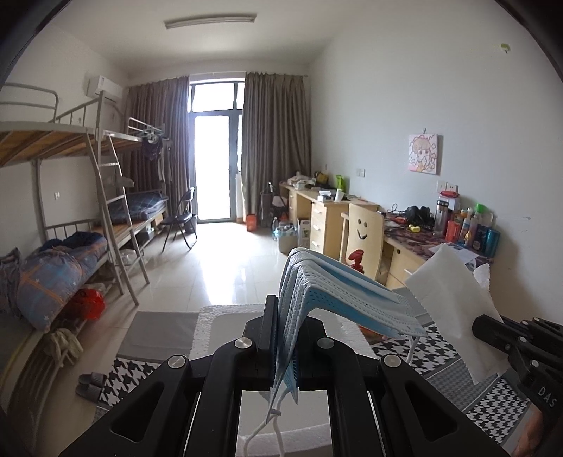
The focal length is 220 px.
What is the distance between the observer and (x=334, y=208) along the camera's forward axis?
1.787m

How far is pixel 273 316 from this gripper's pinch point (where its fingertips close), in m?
0.040

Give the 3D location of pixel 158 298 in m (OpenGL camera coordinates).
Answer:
(-1.105, -0.478, -1.653)

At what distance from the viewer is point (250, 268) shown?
2287 millimetres

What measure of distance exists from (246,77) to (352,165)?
8.138 ft

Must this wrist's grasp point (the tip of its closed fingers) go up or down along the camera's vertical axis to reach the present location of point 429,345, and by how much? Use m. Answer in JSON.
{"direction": "down", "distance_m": 0.181}

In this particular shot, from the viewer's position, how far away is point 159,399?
0.043 m

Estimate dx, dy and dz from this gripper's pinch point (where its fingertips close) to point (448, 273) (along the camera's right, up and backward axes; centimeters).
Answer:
(12.8, 1.3, 0.0)

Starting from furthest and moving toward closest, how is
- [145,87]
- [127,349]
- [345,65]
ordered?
[145,87] → [345,65] → [127,349]

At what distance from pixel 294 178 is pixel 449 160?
2.316 metres

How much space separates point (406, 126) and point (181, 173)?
325.2cm

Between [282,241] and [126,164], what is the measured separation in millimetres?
3085

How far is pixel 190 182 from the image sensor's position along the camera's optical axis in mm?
3390

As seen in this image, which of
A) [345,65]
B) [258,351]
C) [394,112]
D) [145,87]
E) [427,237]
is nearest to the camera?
[258,351]

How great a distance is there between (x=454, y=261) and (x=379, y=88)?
2.205 m

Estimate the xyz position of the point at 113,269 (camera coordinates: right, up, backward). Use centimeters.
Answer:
(-152.6, -22.3, -150.6)

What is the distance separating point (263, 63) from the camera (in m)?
2.807

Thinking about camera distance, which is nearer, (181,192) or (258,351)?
(258,351)

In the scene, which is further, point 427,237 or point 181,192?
point 181,192

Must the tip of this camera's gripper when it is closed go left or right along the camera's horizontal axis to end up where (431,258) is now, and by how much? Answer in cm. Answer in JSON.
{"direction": "right", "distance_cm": 12.1}

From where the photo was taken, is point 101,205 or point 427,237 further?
point 101,205

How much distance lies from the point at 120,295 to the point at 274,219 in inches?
86.14

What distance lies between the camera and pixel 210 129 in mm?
3224

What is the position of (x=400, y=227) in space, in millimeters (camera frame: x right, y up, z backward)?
(696, 101, -1152)

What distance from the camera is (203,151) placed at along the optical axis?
3.328 meters

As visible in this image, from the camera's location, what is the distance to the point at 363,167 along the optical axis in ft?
6.879

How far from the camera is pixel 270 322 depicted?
8.6 centimetres
